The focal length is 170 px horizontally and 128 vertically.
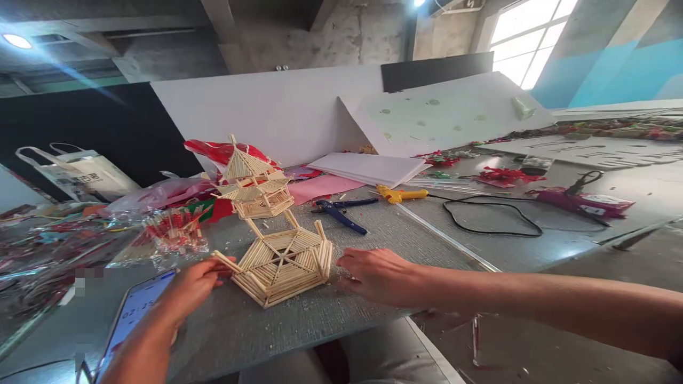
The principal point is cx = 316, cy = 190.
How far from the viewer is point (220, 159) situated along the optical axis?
0.609 meters

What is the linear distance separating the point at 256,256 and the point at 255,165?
11.34 inches

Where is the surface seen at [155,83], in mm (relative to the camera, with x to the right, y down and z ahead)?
(-1573, -1393, 1646)

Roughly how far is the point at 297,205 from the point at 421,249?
341 millimetres

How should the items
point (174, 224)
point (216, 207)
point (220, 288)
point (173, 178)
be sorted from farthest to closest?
point (173, 178) → point (216, 207) → point (174, 224) → point (220, 288)

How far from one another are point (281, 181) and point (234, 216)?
0.709 ft

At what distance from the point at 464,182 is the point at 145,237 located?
922 millimetres

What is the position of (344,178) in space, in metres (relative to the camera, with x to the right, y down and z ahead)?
(0.117, -0.065, 0.673)

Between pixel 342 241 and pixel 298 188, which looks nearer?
pixel 342 241

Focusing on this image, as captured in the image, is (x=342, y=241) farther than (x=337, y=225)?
No

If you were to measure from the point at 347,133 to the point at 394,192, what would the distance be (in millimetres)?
701

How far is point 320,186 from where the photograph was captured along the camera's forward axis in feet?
2.075

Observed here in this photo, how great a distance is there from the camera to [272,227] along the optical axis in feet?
1.437

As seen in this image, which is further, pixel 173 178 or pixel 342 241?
pixel 173 178

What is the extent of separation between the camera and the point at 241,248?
0.380 meters

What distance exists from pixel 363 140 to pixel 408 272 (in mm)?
989

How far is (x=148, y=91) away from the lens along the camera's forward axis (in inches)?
27.77

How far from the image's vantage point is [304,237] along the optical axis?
0.371m

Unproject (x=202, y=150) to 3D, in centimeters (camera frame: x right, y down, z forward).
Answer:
(-41.0, -19.6, 61.1)

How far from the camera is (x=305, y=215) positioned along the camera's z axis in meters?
0.466

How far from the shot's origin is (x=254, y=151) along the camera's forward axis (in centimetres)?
62.8

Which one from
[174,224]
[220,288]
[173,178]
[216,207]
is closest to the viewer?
[220,288]

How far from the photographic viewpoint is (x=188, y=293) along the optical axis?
0.206 metres
